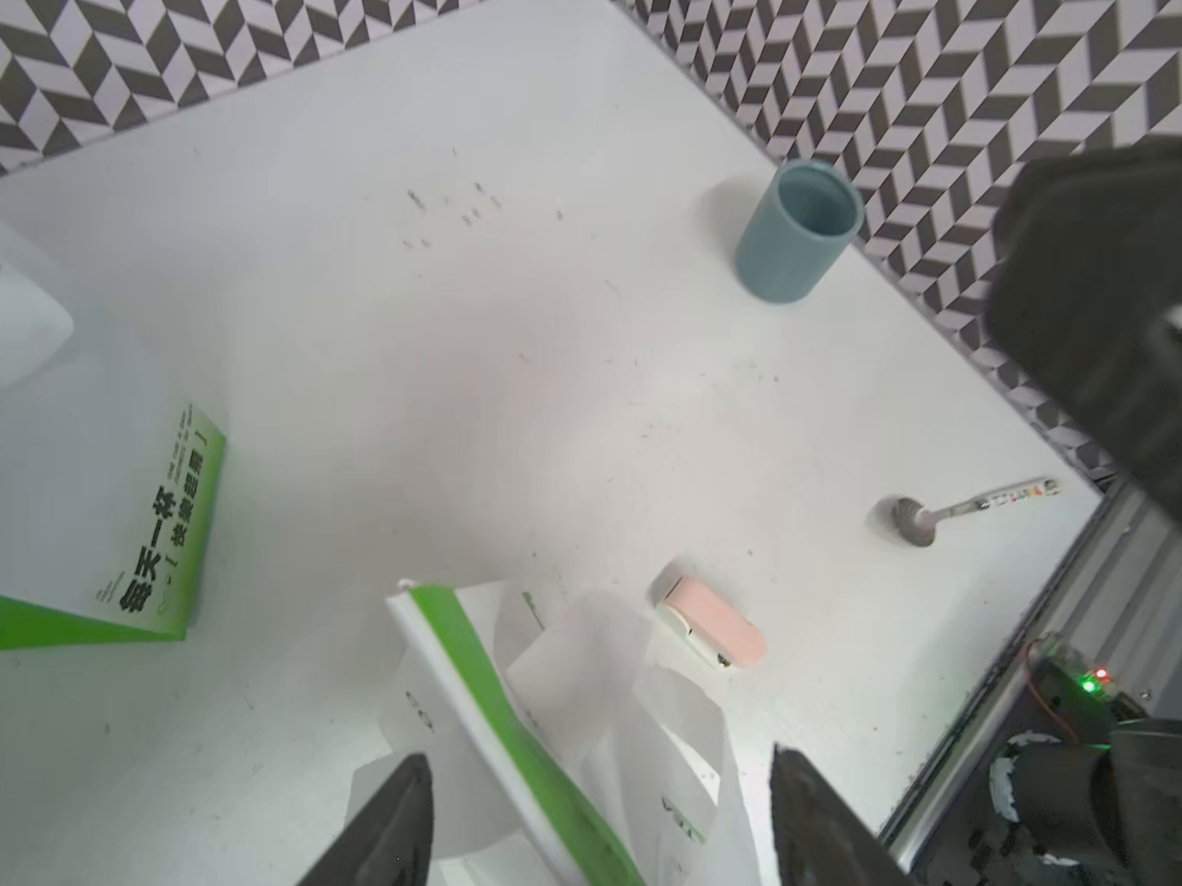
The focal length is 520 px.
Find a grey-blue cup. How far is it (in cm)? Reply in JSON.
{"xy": [819, 190], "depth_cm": 41.6}
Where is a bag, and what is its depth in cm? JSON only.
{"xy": [1, 460], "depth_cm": 19.3}
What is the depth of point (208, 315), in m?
0.370
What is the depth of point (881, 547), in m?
0.396
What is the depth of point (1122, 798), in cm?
25.9
